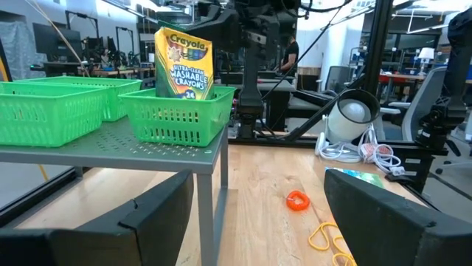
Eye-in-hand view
The yellow-green crayon box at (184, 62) sits twenty-four centimetres from the gripper's fingertips.
To line up with the green bin at (51, 111), the gripper must shift left.
The approach-axis offset between the TCP and the green bin at (51, 111) is thirteen centimetres.
